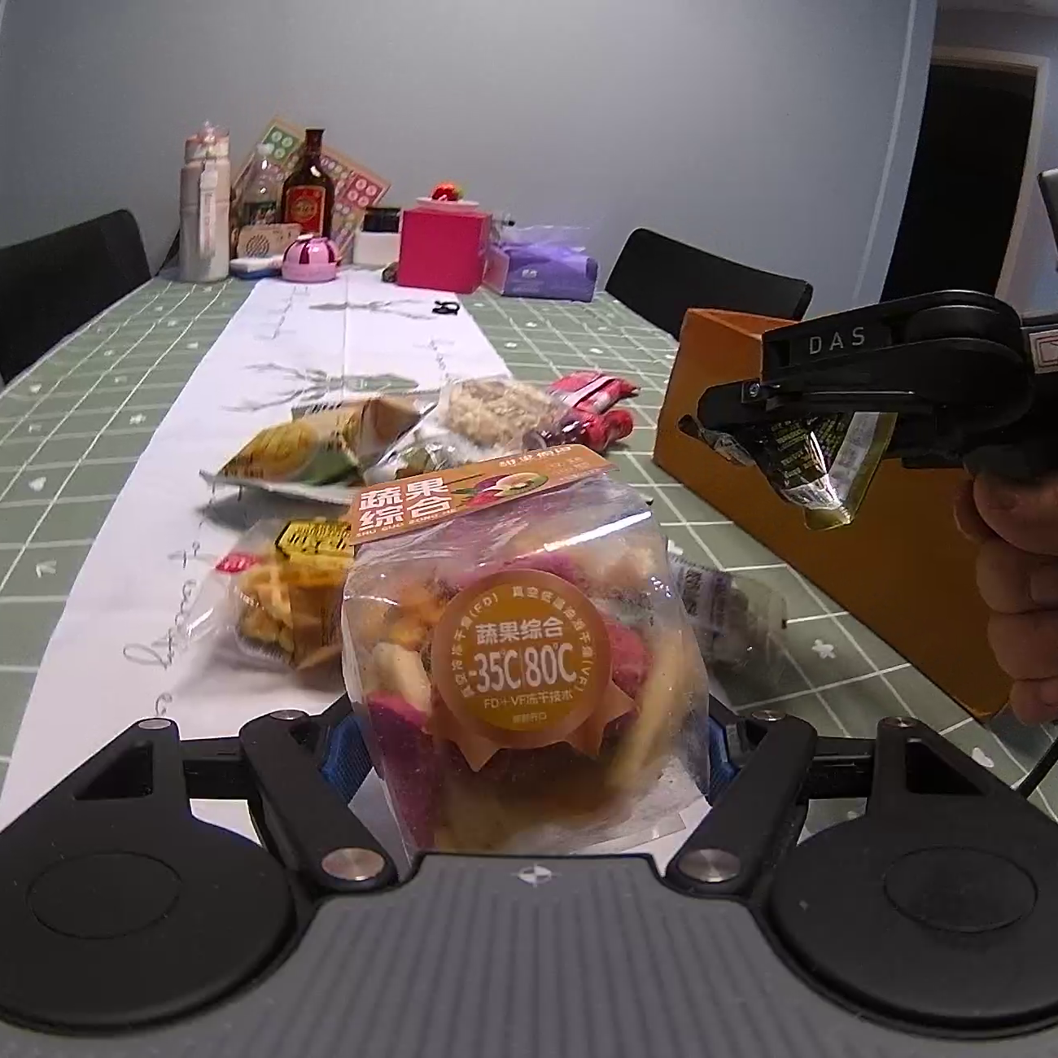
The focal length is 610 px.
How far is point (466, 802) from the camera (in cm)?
10.5
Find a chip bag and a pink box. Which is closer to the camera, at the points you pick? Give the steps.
Chip bag: pixel (528, 677), depth ≈ 10.2 cm
Pink box: pixel (442, 240), depth ≈ 78.4 cm
Compare the depths: 10.2 < 78.4
Answer: chip bag
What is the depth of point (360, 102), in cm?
84.6
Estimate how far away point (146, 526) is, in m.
0.286
